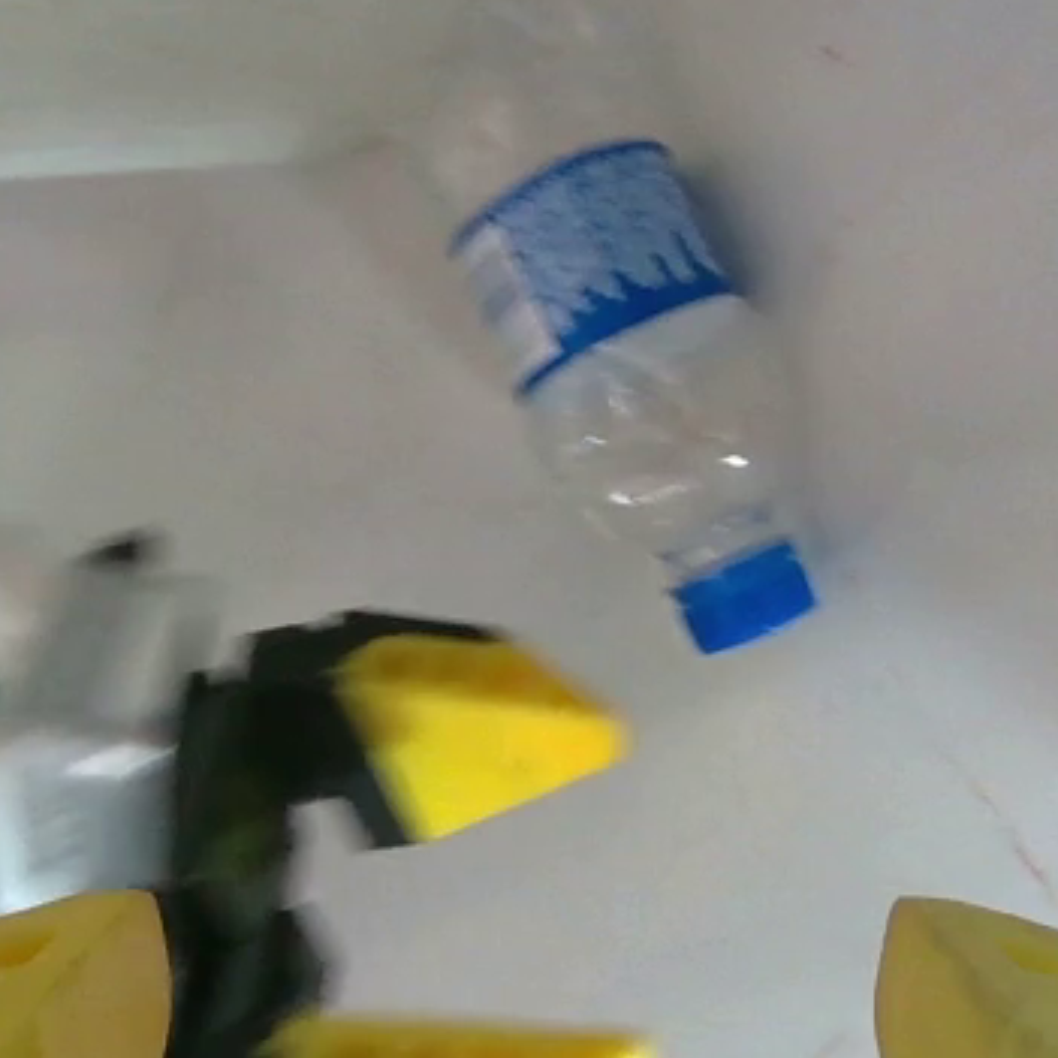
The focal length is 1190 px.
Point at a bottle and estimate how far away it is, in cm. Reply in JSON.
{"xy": [610, 302], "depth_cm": 26.8}
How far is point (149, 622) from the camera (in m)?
0.196
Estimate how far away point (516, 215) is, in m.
0.267
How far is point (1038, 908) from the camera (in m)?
0.263
